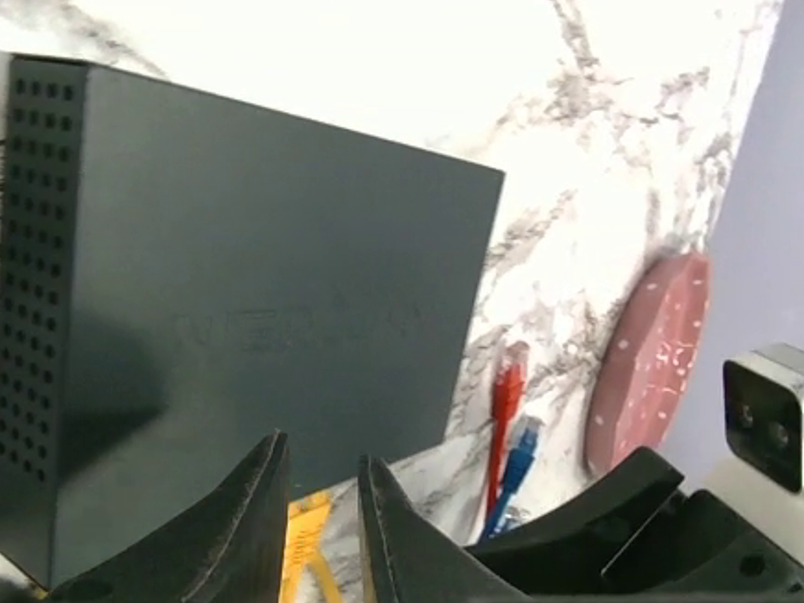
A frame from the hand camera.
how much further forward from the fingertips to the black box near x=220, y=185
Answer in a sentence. Counting only the direction the gripper points, the black box near x=220, y=185 is ahead of the jaw tips by 4.2 centimetres.
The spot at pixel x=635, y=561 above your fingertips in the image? No.
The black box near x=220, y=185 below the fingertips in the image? No.
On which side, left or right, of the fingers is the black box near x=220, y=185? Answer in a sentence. To center on the black box near x=220, y=185, the arm must translate left.
